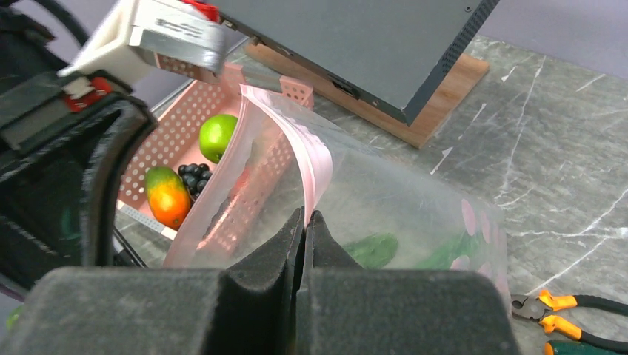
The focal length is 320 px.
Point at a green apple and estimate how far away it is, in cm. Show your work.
Pixel: (218, 127)
Opposite edges: (205, 157), (224, 114)
Span in pixels = √((224 - 205)² + (157 - 114)²) = 47 px
Actual span ≈ 7.3 cm
Distance = focal length · actual span / span in pixels = 320 · 7.3 / 47 = 49.7 cm
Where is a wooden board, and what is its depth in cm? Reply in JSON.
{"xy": [469, 69], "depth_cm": 56.1}
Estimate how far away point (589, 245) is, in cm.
39.3
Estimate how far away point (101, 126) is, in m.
0.151
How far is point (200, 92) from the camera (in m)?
0.548
